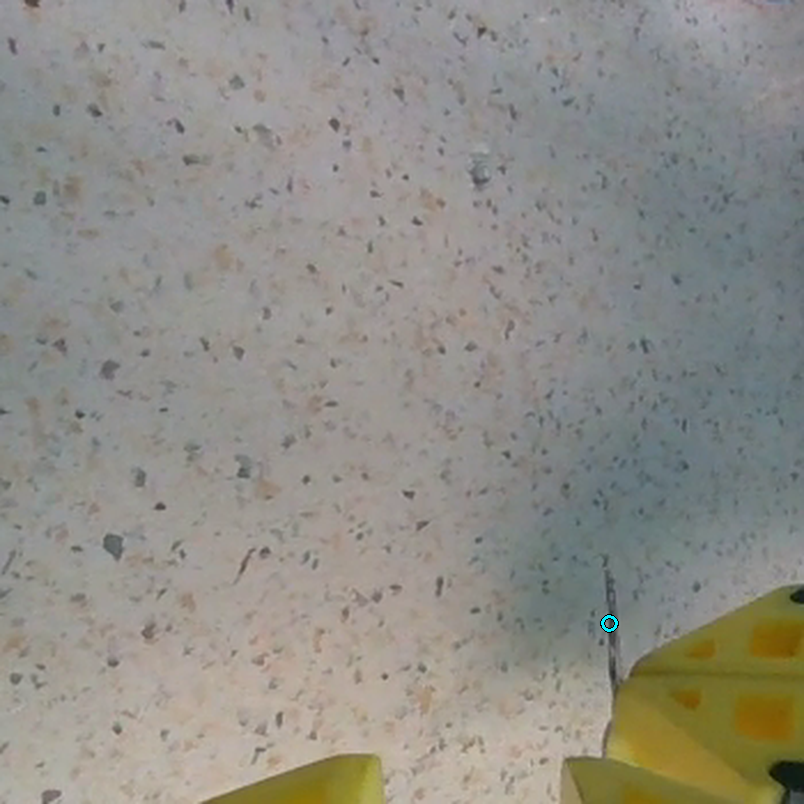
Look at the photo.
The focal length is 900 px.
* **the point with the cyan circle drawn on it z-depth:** 0.24 m.
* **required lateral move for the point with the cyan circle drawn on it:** Right.
